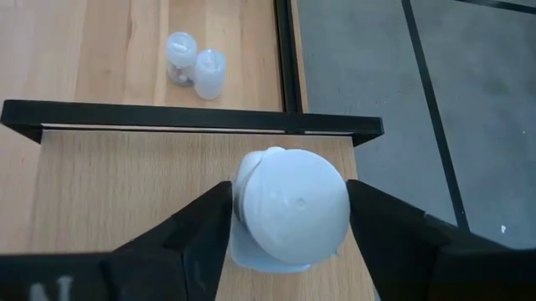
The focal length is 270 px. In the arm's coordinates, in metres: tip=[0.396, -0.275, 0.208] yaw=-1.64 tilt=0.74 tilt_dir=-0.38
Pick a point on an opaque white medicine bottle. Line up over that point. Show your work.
Opaque white medicine bottle: at (291, 208)
Spot straight below the gripper: (293, 194)
Offset right in the picture ≈ -0.008 m
Offset up in the picture ≈ -0.008 m
Picture right, in the arm's axes = (cos(yaw), sin(yaw)) = (cos(-1.64), sin(-1.64)) = (-0.069, -0.998)
Picture up, in the arm's axes = (-sin(yaw), cos(yaw)) = (0.998, -0.069)
Move = offset right · picture right + offset up · picture up = -0.008 · (-0.069, -0.998) + (-0.008) · (0.998, -0.069) = (-0.007, 0.009) m
Target = tip + move = (0.396, -0.275) + (-0.007, 0.009) = (0.389, -0.266) m
Distance to move = √((-0.007)² + 0.009²) = 0.011 m
Lined up before the move (within 0.02 m)? 0.011 < 0.02, so yes
